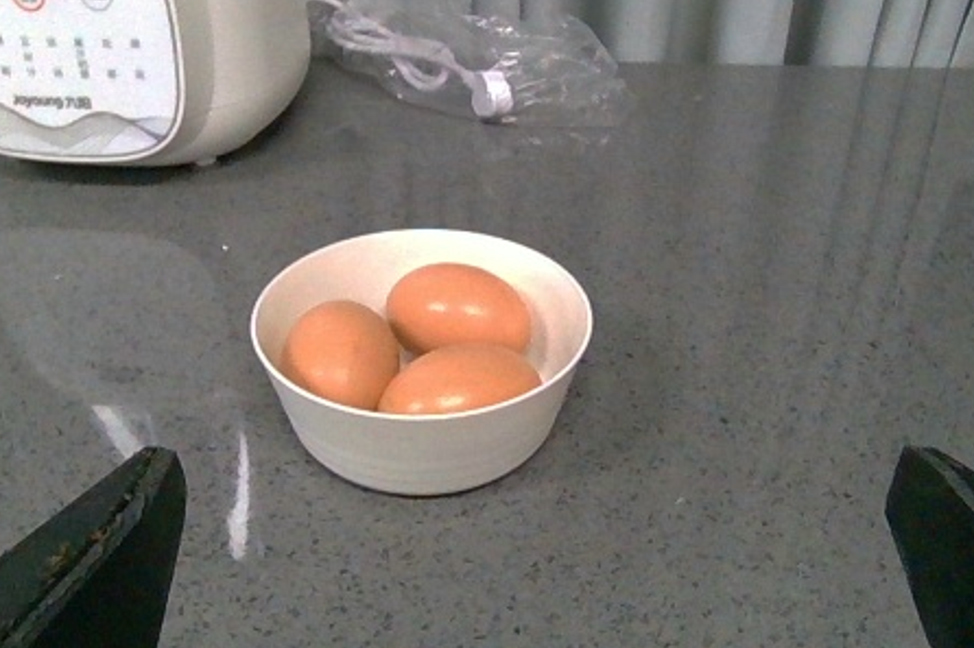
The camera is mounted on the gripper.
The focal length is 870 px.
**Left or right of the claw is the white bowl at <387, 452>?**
Horizontally, the white bowl is offset from the gripper to the left.

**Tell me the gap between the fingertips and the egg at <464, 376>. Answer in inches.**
The egg at <464, 376> sits 7.0 inches from the gripper's fingertips.

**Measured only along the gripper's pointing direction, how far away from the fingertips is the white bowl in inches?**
The forward offset of the white bowl from the gripper's fingertips along the gripper's axis is 5.2 inches.

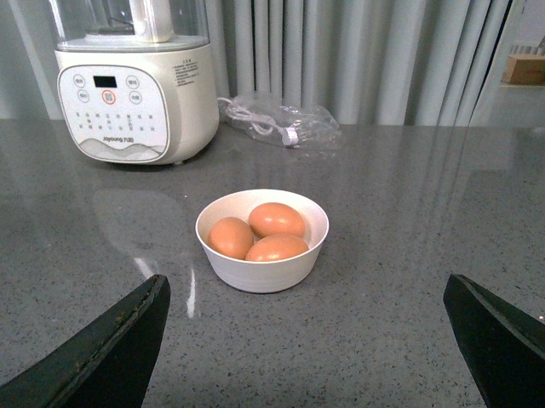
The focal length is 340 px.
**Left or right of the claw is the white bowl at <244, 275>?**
Horizontally, the white bowl is offset from the gripper to the left.

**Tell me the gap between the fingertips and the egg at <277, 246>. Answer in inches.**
The egg at <277, 246> sits 6.9 inches from the gripper's fingertips.

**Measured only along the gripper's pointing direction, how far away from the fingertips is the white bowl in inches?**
The forward offset of the white bowl from the gripper's fingertips along the gripper's axis is 5.1 inches.

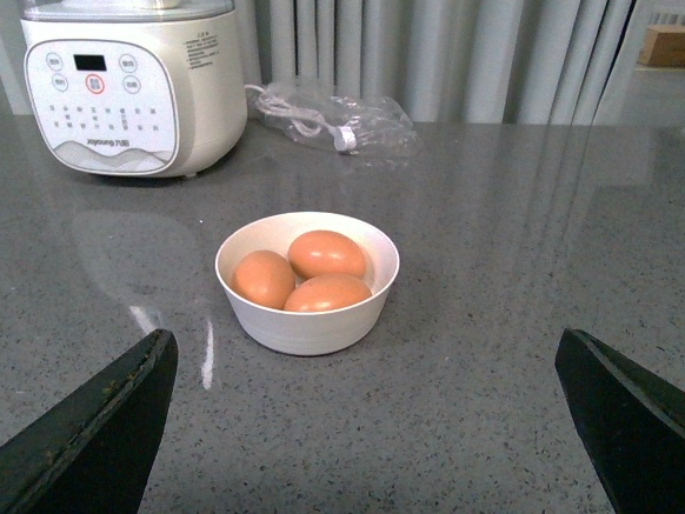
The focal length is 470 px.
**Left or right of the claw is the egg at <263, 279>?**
Horizontally, the egg at <263, 279> is offset from the gripper to the left.

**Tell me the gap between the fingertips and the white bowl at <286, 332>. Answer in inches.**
The white bowl sits 6.8 inches from the gripper's fingertips.

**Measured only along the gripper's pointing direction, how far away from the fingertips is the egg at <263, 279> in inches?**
The forward offset of the egg at <263, 279> from the gripper's fingertips along the gripper's axis is 6.5 inches.

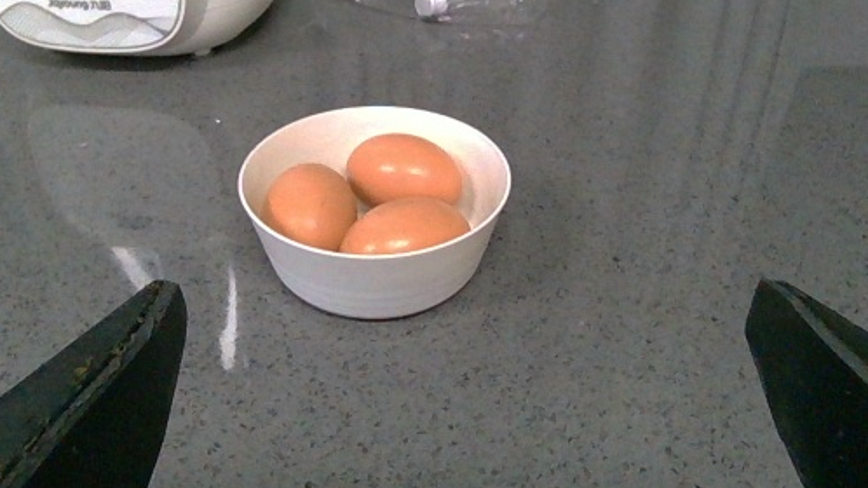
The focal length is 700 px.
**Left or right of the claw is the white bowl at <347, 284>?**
Horizontally, the white bowl is offset from the gripper to the left.

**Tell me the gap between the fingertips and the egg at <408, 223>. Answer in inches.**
The egg at <408, 223> sits 7.0 inches from the gripper's fingertips.

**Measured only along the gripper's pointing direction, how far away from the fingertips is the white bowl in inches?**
The forward offset of the white bowl from the gripper's fingertips along the gripper's axis is 5.2 inches.

